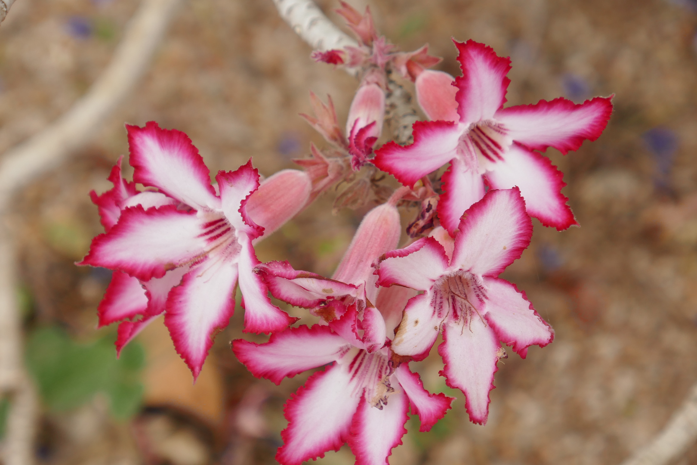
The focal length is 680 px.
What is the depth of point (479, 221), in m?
0.128
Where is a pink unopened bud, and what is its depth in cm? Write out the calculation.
Pixel: (366, 117)
Edges: (355, 170), (375, 68)
Span in pixels = √((375 − 355)² + (170 − 68)²) = 104 px
Physical span ≈ 2.3 cm
Depth = focal length × physical span / span in pixels = 680 × 2.3 / 104 = 15.0 cm
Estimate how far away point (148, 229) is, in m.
0.140
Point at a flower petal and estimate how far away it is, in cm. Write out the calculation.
Pixel: (148, 243)
Edges: (78, 263), (201, 230)
Span in pixels = √((201 − 78)² + (263 − 230)²) = 127 px
Physical span ≈ 2.6 cm
Depth = focal length × physical span / span in pixels = 680 × 2.6 / 127 = 13.9 cm
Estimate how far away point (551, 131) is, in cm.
14.1
